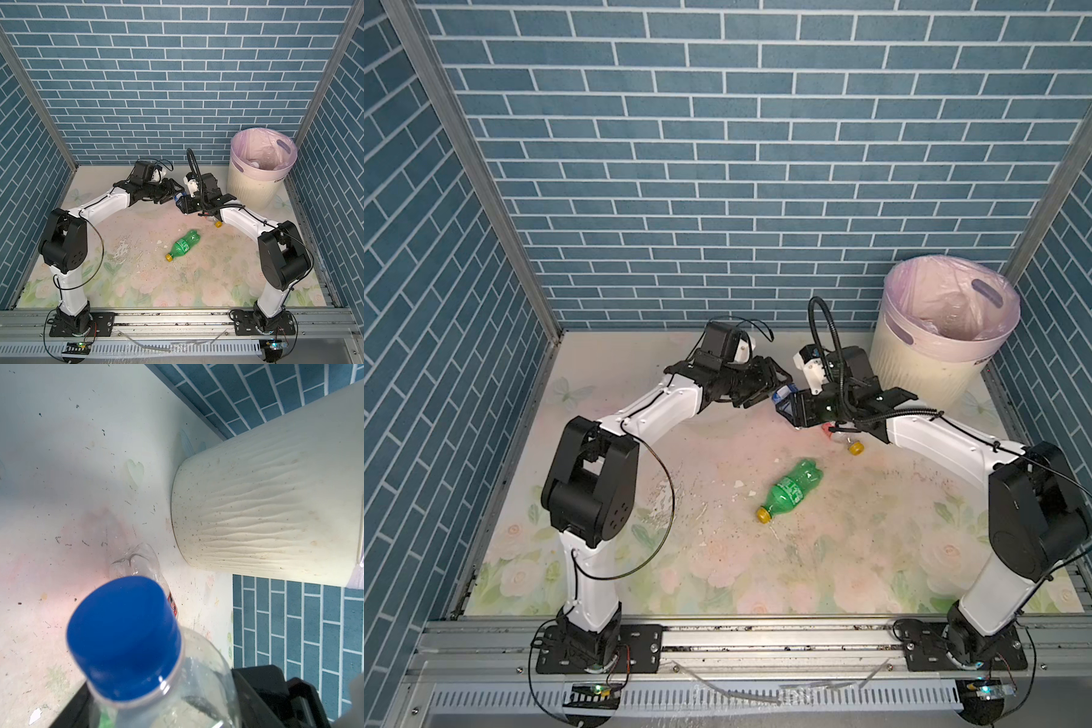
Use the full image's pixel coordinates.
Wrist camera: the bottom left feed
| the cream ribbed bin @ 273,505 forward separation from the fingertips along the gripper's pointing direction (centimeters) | 19.5 |
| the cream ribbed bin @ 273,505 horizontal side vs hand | right |
